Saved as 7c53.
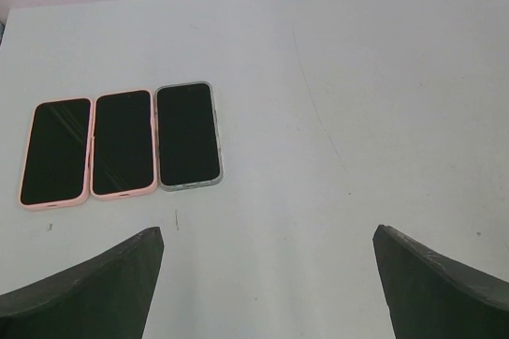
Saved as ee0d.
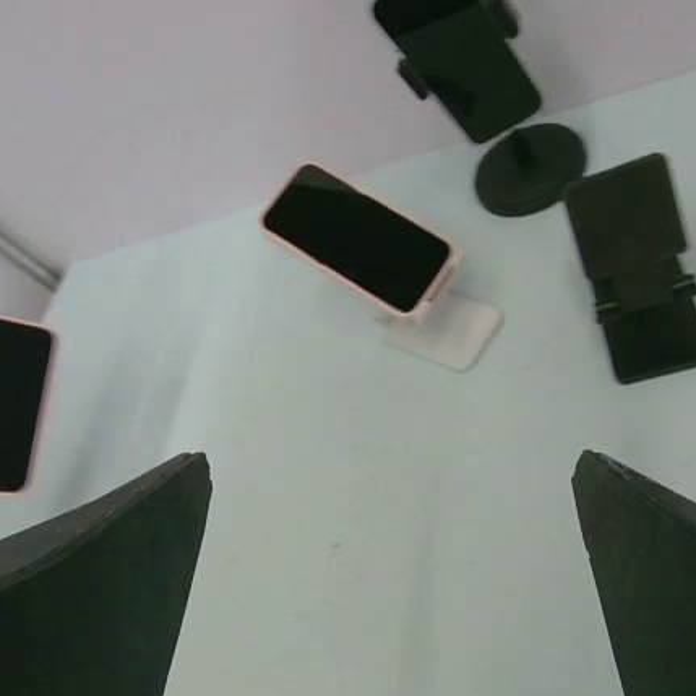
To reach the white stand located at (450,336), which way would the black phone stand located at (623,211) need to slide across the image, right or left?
left
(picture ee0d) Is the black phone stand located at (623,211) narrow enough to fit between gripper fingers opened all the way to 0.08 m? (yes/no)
yes
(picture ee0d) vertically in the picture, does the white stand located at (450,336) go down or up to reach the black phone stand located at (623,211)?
up
